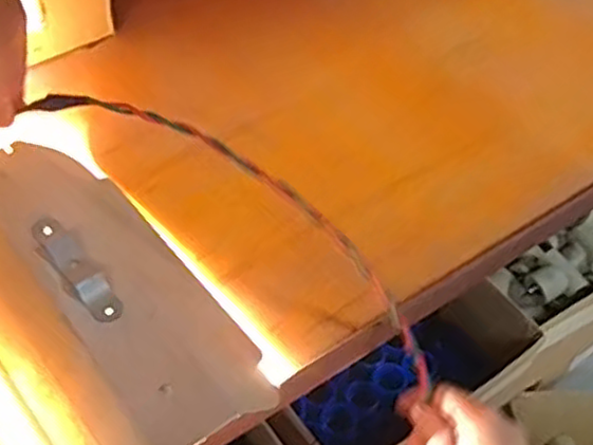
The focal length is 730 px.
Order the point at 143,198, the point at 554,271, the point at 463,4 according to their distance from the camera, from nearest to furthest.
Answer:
the point at 143,198
the point at 463,4
the point at 554,271

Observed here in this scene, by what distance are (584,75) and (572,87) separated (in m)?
0.02

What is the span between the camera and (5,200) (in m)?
0.44

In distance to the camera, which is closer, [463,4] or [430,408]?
[430,408]

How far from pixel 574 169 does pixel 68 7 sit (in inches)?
15.45

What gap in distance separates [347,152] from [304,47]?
124 mm

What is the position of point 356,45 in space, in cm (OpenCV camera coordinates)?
(5.0, -14.7, 61.5)

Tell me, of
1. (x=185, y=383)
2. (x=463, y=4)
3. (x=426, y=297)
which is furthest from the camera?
(x=463, y=4)

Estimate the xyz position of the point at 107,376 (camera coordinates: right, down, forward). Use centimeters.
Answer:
(-9.6, 7.8, 36.3)

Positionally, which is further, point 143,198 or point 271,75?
point 271,75

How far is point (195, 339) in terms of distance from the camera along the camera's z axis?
0.37 metres

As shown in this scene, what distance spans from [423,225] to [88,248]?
215 mm

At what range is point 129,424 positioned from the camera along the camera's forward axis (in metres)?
0.35

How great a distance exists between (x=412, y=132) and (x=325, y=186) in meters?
0.09

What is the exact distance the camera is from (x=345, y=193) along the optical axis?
501 millimetres

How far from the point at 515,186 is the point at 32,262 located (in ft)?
1.04

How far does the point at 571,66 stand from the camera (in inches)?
23.70

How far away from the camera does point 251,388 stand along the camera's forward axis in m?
0.37

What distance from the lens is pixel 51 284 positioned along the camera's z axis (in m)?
0.39

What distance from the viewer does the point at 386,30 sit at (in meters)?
0.63

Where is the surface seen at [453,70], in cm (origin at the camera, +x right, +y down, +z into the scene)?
(12.6, -12.2, 60.1)

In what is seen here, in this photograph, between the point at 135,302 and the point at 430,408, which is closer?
the point at 135,302

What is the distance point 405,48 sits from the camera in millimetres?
615
